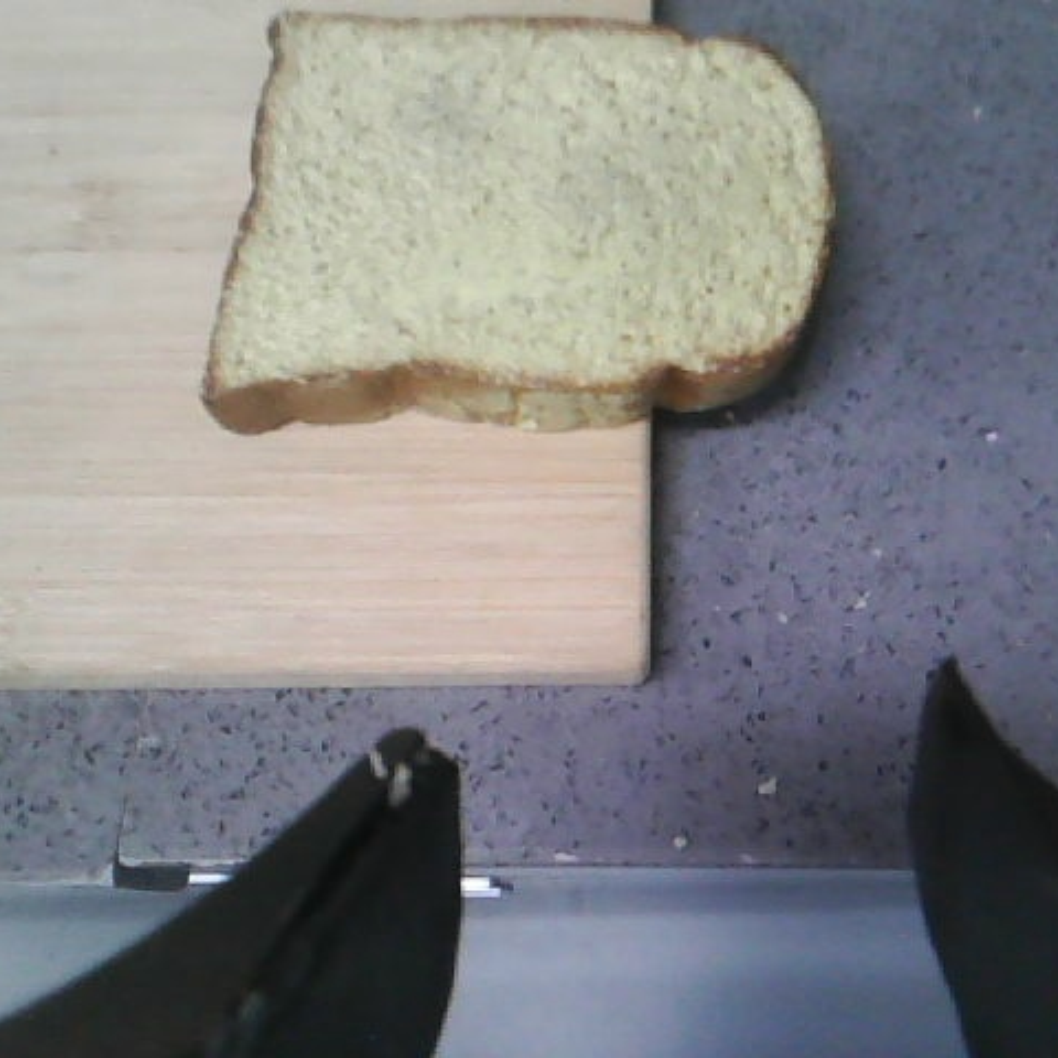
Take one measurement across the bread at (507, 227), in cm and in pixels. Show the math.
Actual size ≈ 13.9 cm
Edges: (243, 221), (827, 235)
Size in the image = √((827 − 243)² + (235 − 221)²) = 584 px
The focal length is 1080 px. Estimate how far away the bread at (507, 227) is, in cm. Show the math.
Depth = focal length × actual size / size in the image = 1080 × 13.9 / 584 = 25.7 cm
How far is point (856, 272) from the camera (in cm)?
29.0
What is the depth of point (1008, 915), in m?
0.09
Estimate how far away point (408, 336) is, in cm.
24.7
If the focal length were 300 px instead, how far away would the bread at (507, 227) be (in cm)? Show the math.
Depth = focal length × actual size / size in the image = 300 × 13.9 / 584 = 7.1 cm
